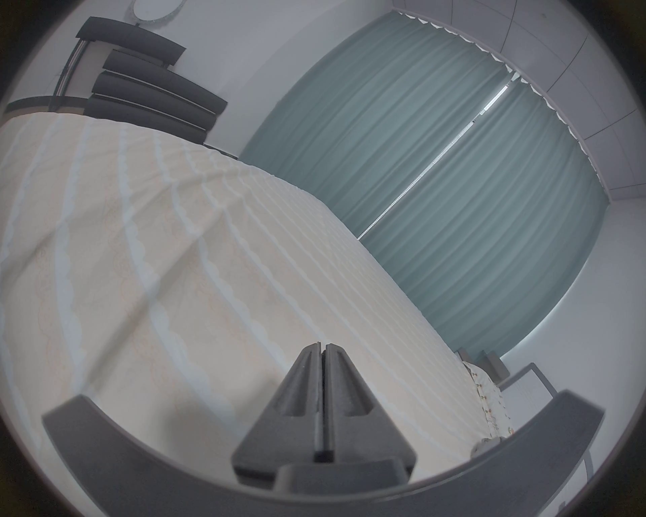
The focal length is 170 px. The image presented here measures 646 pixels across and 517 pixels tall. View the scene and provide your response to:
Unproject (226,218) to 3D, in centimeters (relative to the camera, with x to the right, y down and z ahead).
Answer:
(-15.5, -6.5, 25.7)

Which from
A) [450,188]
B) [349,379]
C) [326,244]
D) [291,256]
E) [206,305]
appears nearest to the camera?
[349,379]

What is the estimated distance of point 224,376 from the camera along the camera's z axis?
0.362 ft

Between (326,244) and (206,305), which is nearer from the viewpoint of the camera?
(206,305)

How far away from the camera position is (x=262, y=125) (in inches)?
63.21

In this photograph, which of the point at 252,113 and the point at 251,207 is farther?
the point at 252,113

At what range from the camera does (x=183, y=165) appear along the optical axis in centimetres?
25.0

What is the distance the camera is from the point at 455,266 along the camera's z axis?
111.9cm

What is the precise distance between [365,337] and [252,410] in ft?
0.81

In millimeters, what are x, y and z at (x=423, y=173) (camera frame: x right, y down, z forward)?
(762, -638, 1126)

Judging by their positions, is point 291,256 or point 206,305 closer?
point 206,305

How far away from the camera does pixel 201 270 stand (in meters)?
0.16

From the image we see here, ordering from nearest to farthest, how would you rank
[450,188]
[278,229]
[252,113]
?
1. [278,229]
2. [450,188]
3. [252,113]

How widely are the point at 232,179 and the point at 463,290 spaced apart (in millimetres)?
1562

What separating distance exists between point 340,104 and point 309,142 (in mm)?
469

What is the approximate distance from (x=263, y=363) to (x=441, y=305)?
1.47m

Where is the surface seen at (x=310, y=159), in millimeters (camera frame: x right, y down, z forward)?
(-107, -900, 1458)

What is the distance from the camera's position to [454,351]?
117.1cm

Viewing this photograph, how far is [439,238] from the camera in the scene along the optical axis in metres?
1.15

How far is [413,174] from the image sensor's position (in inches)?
45.54

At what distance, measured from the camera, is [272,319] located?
190 mm

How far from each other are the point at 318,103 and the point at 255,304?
1.94 m

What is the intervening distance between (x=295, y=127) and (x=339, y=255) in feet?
5.26
